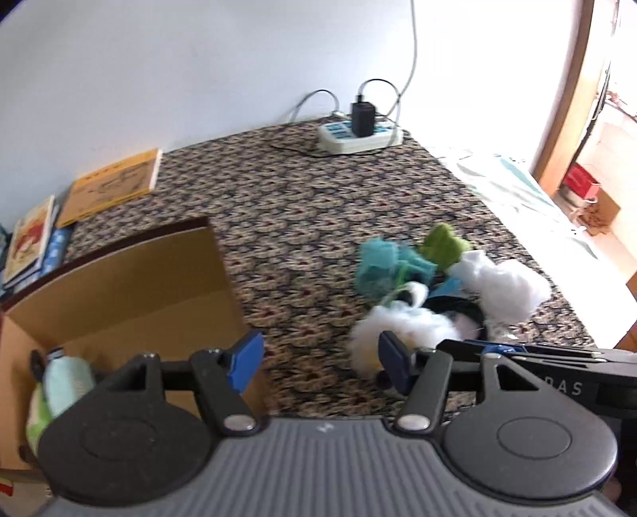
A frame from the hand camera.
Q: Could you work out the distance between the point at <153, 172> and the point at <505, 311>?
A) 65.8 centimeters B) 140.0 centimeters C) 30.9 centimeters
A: A
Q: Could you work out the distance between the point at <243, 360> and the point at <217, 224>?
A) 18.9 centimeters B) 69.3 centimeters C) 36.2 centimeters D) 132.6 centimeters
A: C
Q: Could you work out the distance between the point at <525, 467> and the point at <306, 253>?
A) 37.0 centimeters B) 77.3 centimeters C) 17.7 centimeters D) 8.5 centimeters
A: A
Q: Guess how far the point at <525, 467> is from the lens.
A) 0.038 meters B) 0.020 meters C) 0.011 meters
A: A
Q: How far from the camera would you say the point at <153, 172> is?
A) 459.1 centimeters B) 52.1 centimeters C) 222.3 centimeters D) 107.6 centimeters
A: B
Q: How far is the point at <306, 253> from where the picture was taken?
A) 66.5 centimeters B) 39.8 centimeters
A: B
